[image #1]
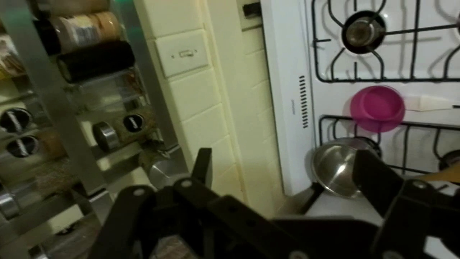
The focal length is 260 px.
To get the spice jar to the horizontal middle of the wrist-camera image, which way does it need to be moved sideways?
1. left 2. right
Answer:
2
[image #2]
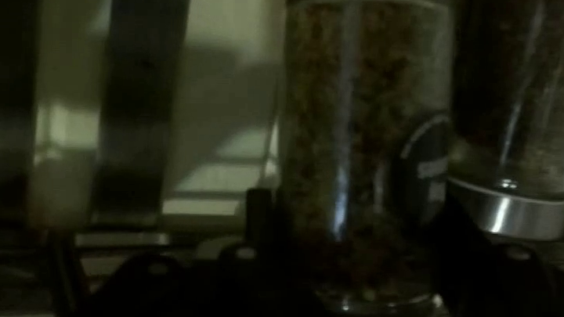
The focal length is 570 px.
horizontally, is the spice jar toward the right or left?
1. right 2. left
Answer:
1
